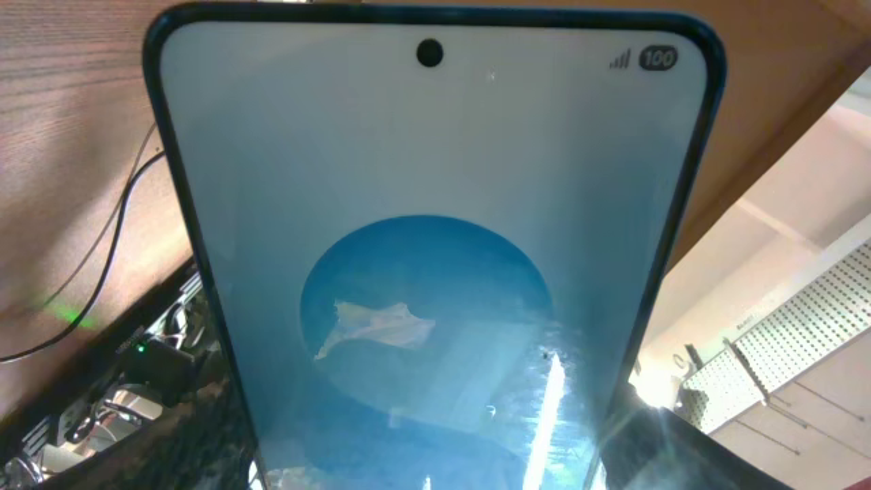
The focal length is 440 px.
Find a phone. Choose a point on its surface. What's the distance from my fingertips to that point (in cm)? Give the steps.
Where the fingertips would meet: at (431, 402), depth ≈ 9.5 cm
Phone: at (433, 157), depth ≈ 6.5 cm
Ahead = object depth − fingertip depth = 6.5 − 9.5 = -3.0 cm
Right of the fingertips ≈ 0.1 cm
Down from the fingertips ≈ -4.7 cm
Straight-line distance = √(ahead² + right² + down²) = √((-3.0)² + 0.1² + (-4.7)²) = 5.6 cm
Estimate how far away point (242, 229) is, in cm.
7.1
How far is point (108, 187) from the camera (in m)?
0.351
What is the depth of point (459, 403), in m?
0.086
